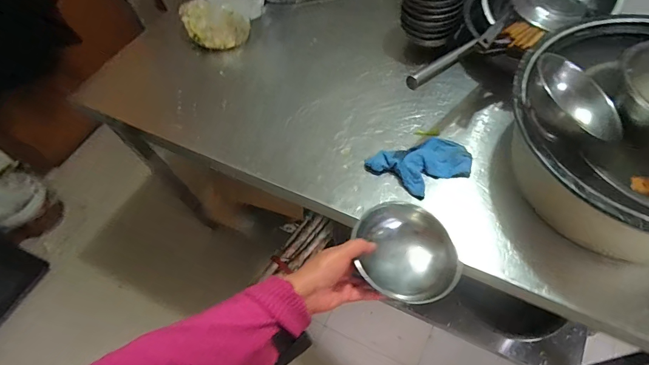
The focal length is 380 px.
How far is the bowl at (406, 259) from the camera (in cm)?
57.8
